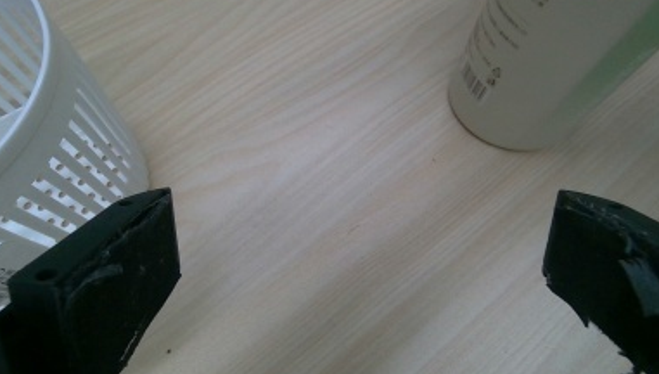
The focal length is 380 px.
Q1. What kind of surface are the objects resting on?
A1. A light wood-grain surface

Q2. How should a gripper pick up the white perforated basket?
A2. Gently pinch its rim

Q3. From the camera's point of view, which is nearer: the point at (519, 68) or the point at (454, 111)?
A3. the point at (519, 68)

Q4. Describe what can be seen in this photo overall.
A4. A white perforated plastic basket stands at the left, and a pale bottle-like container with printed text and a barcode stands at the upper right. Both are on a light wood-grain surface. Two black gripper fingers reach in from the lower left and right edges, with nothing held between them.

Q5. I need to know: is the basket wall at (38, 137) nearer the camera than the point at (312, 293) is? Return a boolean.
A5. true

